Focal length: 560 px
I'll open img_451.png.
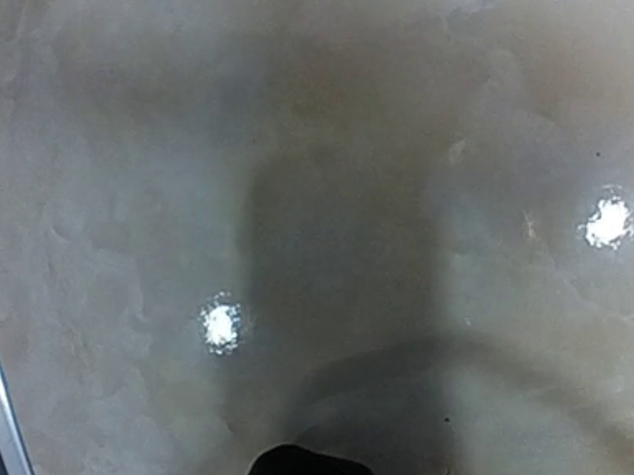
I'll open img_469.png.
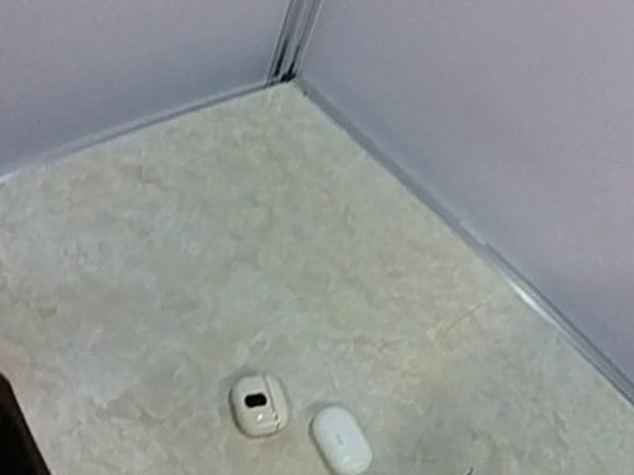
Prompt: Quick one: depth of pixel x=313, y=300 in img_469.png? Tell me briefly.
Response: 57.9 centimetres.

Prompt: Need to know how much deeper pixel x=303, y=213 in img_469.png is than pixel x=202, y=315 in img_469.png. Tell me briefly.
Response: Roughly 12.4 centimetres farther from the camera.

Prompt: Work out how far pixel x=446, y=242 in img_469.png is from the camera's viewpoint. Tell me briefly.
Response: Looks like 69.0 centimetres.

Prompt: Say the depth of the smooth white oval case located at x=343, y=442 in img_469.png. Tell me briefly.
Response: Roughly 46.0 centimetres from the viewpoint.

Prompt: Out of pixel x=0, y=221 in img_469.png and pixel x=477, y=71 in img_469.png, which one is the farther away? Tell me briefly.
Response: Pixel x=477, y=71 in img_469.png, by depth.

